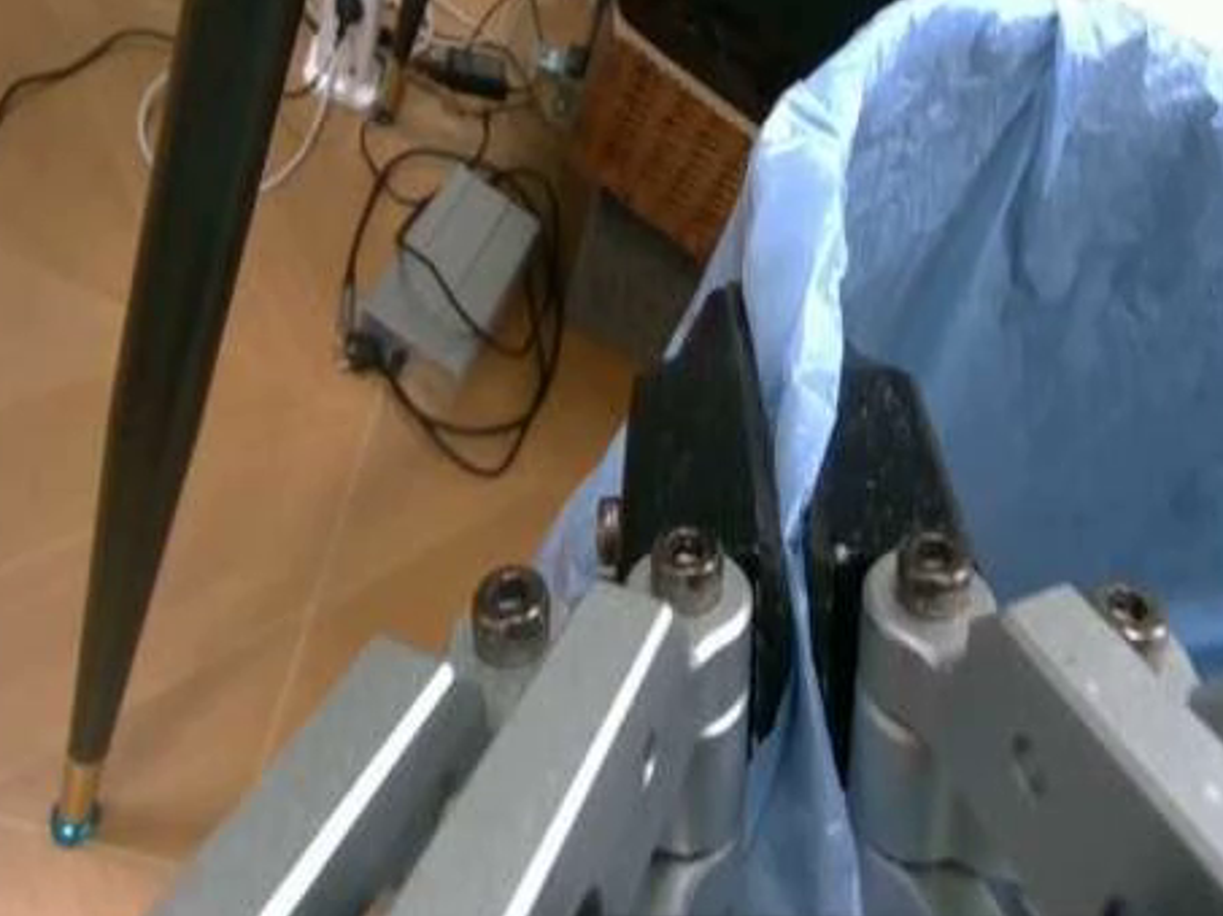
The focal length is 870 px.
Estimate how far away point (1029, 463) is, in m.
0.225
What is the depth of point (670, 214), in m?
1.143
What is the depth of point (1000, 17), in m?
0.163
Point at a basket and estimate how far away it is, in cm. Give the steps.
Pixel: (660, 141)
Edges: (613, 192), (701, 83)
Size in the image = sqrt((701 - 613)**2 + (192 - 83)**2) = 140 px
True size ~ 16.7 cm
Depth = focal length * true size / size in the image = 870 * 16.7 / 140 = 103.8 cm
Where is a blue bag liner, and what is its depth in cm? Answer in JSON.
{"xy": [1208, 366], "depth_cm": 21.1}
